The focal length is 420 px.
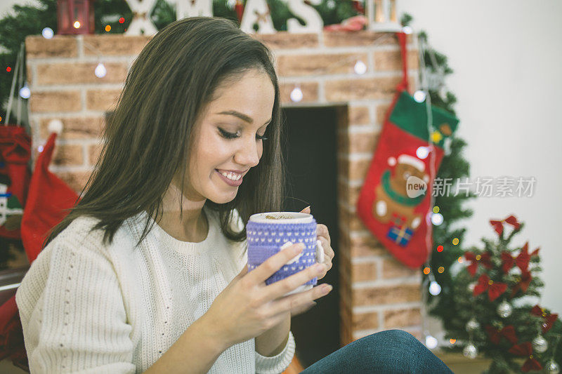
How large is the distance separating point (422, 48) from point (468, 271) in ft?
3.04

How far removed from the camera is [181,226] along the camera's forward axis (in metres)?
0.88

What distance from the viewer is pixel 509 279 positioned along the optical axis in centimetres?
149

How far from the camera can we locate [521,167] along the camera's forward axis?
76.2 inches

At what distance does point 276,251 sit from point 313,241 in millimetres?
67

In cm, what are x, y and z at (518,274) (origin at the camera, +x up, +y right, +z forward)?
(-32, 86, 151)

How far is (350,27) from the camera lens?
1555 millimetres

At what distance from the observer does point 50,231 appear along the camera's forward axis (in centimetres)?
82

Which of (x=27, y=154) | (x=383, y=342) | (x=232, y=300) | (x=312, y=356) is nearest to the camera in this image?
(x=232, y=300)

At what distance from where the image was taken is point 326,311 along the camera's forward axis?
6.17 feet

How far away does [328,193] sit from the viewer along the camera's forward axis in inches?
72.7

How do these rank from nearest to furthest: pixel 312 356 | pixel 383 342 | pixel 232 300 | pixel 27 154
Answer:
pixel 232 300 < pixel 383 342 < pixel 27 154 < pixel 312 356

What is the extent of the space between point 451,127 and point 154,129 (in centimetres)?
121

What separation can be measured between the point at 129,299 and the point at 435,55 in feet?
5.15

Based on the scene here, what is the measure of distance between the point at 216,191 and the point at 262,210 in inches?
9.1

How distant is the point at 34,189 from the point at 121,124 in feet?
2.47

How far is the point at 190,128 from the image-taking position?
72 centimetres

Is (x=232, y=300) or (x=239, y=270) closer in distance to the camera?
(x=232, y=300)

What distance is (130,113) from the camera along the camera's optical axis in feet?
2.47

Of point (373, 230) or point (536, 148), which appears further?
point (536, 148)

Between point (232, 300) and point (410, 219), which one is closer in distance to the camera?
point (232, 300)

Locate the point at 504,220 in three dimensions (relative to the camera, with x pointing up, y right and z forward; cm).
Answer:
(-12, 80, 148)

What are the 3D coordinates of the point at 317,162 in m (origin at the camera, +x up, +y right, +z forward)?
(0.11, 0.16, 1.83)
